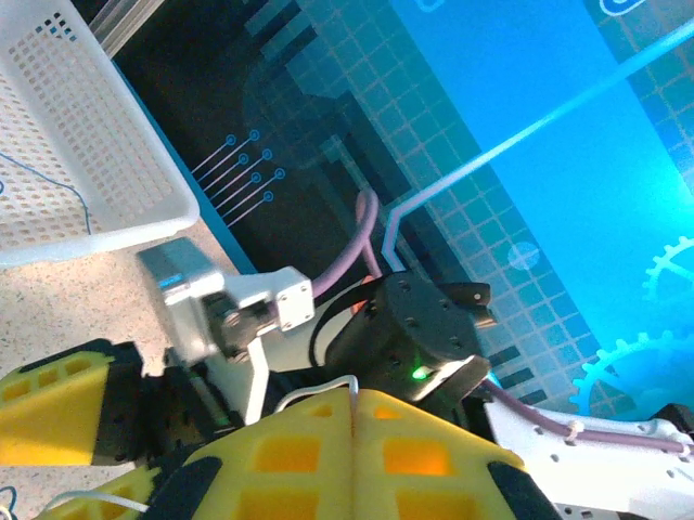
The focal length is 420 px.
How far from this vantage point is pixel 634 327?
0.61 m

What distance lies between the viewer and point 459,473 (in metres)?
0.06

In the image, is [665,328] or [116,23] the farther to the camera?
[116,23]

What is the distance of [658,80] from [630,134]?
0.07m

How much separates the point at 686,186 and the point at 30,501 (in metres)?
0.77

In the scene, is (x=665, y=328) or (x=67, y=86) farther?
(x=665, y=328)

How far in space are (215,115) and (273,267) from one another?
0.879ft

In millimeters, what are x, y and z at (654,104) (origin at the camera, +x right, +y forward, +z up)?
(387, 526, 195)

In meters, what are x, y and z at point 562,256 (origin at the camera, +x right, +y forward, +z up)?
(0.311, 0.607, 0.005)

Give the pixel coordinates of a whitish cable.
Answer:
(325, 387)

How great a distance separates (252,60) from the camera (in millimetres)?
648

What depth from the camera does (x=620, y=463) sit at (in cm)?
28.8

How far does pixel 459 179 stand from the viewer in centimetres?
61.6

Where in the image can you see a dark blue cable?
(48, 179)

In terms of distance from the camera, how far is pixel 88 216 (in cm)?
47.8

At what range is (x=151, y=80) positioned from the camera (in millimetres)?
700

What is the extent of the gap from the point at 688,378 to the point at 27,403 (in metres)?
0.77

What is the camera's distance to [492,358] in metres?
0.68

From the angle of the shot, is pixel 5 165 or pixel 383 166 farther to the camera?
pixel 383 166
